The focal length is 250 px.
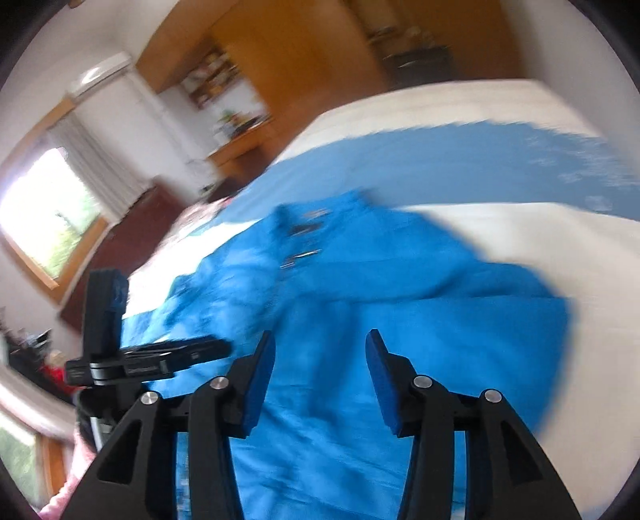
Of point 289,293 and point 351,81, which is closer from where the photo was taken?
point 289,293

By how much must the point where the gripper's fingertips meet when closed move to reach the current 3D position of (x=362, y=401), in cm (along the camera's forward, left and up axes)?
(5.6, -3.5, -7.2)

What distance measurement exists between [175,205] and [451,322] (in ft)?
9.142

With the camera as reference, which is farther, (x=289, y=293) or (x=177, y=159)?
(x=177, y=159)

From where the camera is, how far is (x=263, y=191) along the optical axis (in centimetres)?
61.8

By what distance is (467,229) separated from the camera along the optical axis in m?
0.255

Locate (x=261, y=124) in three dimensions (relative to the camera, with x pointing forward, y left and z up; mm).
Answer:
(2081, 569, 1453)

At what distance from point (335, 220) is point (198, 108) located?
3346 mm

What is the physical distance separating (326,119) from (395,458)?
1050 mm

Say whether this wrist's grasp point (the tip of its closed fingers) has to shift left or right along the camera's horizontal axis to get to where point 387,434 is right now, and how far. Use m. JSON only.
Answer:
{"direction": "right", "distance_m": 0.051}

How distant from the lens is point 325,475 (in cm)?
15.0

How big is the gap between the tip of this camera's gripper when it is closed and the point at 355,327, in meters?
0.115

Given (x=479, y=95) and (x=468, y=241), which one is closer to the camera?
(x=468, y=241)

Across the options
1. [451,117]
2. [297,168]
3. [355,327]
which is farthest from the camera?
[297,168]

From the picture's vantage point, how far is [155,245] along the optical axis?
2125 millimetres

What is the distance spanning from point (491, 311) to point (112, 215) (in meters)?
2.694

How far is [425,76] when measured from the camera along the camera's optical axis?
113.7 centimetres

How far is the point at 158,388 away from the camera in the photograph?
311 mm

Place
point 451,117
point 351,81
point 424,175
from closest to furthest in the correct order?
point 424,175 → point 451,117 → point 351,81

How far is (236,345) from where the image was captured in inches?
11.87

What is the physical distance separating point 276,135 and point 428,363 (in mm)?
2475

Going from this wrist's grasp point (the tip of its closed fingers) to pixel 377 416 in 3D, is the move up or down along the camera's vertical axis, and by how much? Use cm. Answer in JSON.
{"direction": "down", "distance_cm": 7.9}

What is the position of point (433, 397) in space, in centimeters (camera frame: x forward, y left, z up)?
(6.6, -3.6, -4.0)

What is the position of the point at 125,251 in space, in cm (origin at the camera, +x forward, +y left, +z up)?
(187.1, 190.1, 19.6)

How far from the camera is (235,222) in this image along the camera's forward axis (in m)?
0.572

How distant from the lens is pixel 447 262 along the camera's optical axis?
0.737 feet
